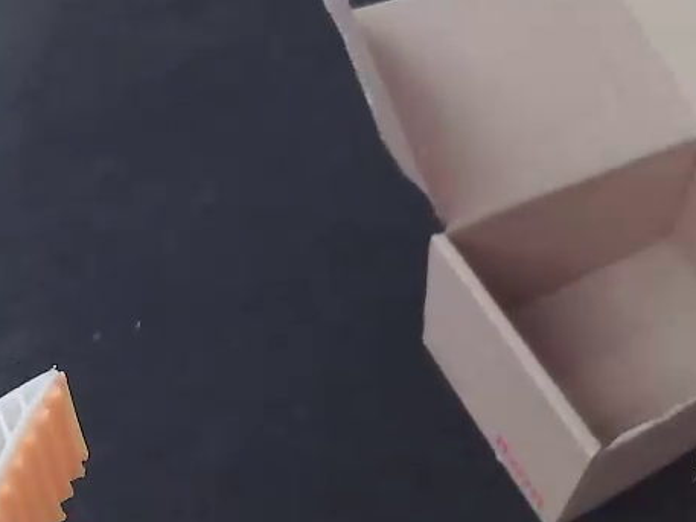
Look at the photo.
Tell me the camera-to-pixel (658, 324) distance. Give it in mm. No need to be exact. 439
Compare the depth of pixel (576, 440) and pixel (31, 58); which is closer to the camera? pixel (576, 440)
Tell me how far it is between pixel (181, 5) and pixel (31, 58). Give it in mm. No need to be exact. 133
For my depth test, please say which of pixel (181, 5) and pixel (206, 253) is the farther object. pixel (181, 5)
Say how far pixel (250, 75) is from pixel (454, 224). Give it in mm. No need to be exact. 270
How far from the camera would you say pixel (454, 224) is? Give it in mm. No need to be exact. 370
